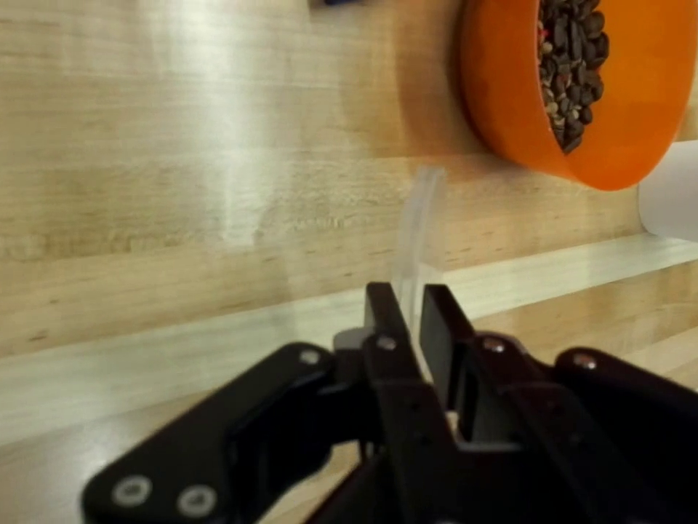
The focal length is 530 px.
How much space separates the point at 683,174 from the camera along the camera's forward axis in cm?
31.2

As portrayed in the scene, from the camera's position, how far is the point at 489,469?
8.9 cm

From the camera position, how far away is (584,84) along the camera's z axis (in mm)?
263

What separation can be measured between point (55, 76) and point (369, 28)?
0.11 metres

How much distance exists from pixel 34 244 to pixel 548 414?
139 millimetres

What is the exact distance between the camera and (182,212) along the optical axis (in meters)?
0.17

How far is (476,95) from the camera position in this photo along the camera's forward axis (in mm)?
216

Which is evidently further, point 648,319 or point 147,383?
point 648,319

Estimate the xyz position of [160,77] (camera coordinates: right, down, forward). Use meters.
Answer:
(-0.058, -0.057, 0.161)

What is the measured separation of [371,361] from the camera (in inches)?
4.70

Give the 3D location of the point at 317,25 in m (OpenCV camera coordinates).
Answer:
(-0.011, -0.084, 0.189)

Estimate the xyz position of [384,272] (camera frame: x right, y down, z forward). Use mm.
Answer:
(15, 4, 225)

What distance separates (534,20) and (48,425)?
0.20 metres

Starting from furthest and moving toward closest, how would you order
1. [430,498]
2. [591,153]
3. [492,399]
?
[591,153]
[492,399]
[430,498]

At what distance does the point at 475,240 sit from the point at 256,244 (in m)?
0.11

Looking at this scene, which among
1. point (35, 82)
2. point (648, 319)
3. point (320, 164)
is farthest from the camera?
point (648, 319)

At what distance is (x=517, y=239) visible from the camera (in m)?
0.27

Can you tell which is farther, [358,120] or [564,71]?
[564,71]

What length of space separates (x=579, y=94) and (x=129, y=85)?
0.20m

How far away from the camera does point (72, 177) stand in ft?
0.50

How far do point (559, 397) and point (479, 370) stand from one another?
0.02 m

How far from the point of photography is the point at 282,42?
0.599ft
